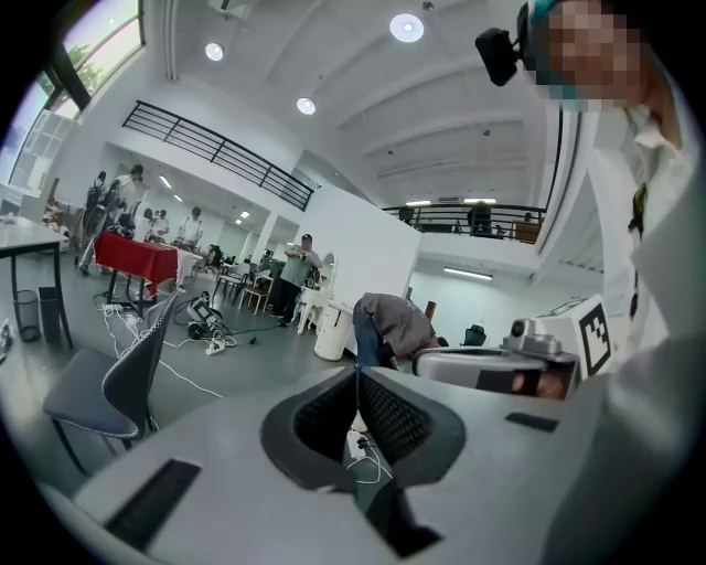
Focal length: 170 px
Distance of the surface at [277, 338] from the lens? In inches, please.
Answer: 87 in.
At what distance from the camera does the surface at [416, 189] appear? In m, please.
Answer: 6.48 m.
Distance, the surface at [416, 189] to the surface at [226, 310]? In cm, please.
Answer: 788 cm.
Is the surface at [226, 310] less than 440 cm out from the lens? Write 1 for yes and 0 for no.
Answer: 1
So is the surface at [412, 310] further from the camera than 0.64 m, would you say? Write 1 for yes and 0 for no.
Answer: 1
